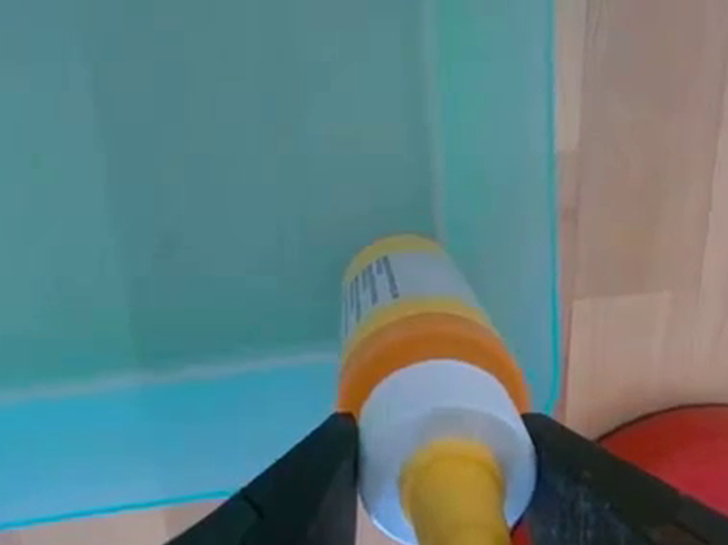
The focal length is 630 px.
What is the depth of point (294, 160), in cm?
18.0
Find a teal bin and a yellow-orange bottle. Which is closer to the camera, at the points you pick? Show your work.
Teal bin: pixel (81, 183), depth ≈ 17.3 cm
Yellow-orange bottle: pixel (431, 375), depth ≈ 9.9 cm
Compare the depths: 9.9 < 17.3
Closer: yellow-orange bottle
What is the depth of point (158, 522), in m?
0.21
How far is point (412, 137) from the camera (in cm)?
18.3
